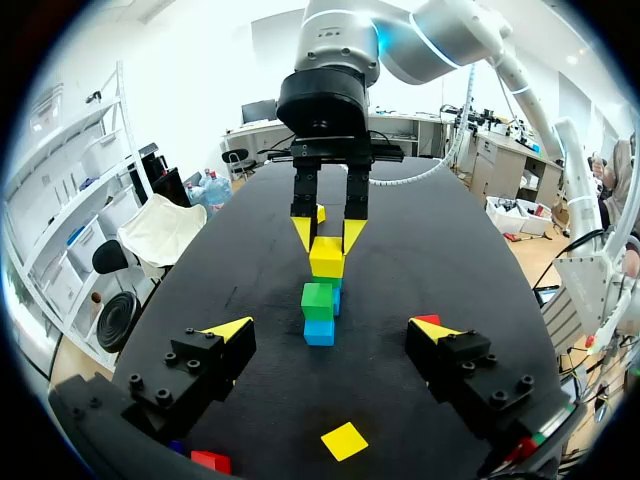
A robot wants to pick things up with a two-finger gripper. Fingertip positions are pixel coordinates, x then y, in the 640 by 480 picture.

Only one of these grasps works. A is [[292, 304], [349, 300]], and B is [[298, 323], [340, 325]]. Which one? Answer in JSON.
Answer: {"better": "B", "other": "blocked"}

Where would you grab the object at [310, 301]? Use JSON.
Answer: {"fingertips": [[294, 296], [354, 322]]}

